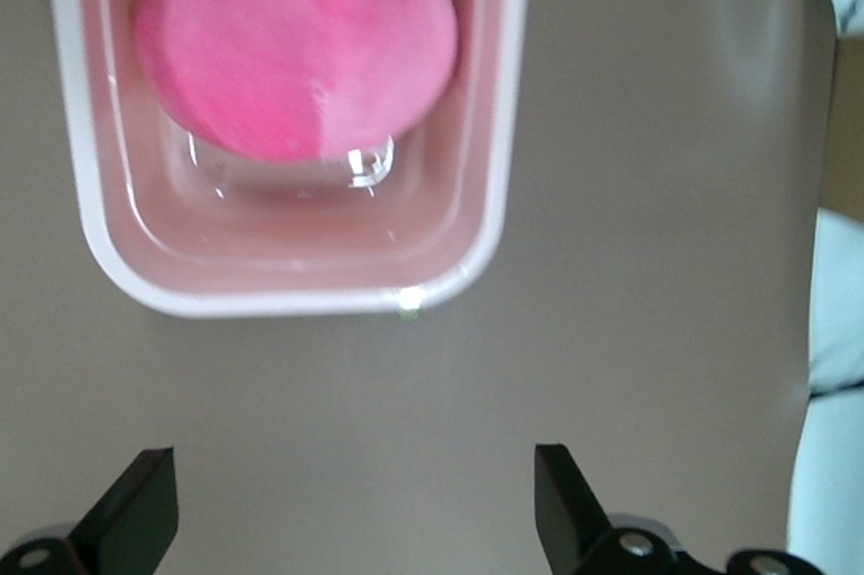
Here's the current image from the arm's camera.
What forward advance puts the fingertips level with the pink toy near (295, 43)?
(A) 19.2cm (B) 40.3cm
Answer:
(A) 19.2cm
Should you shift left or right to be lined up with the pink toy near (295, 43)?
(A) right (B) left
Answer:
(B) left
I want to point straight at the pink toy near (295, 43). In my camera view, up or down?
(A) down (B) up
Answer:
(B) up
